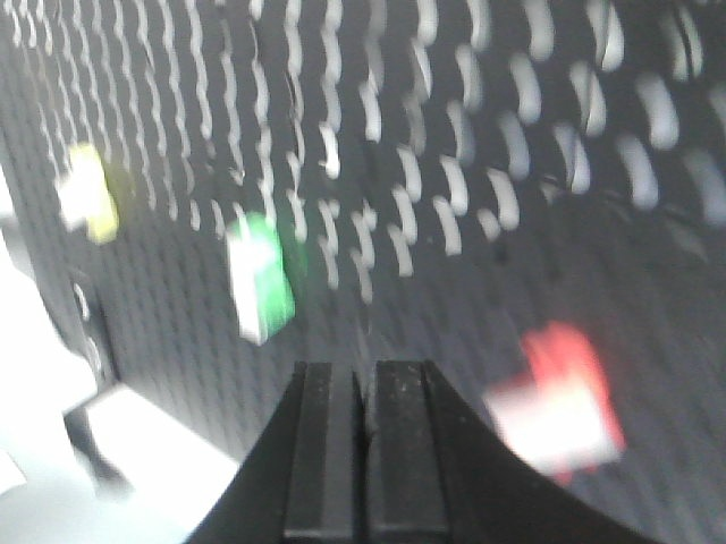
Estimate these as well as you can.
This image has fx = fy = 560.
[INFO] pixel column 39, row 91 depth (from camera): 31.9 centimeters
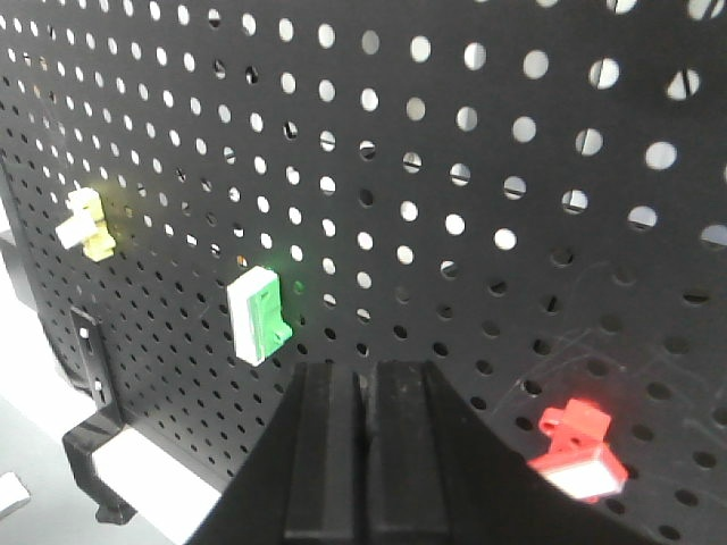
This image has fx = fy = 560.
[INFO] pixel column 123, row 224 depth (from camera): 30.2 centimeters
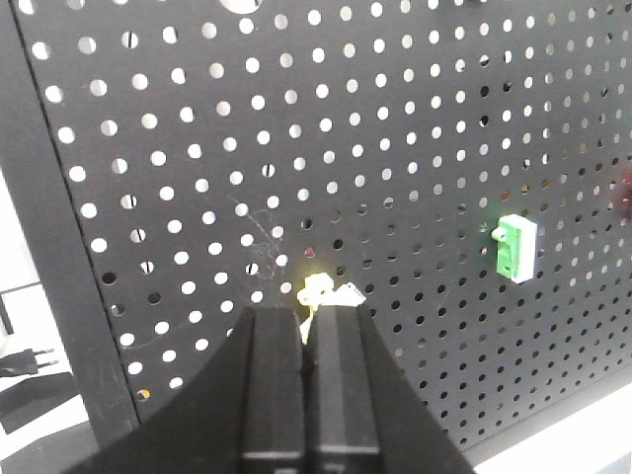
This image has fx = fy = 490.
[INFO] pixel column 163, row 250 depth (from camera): 22.1 centimeters
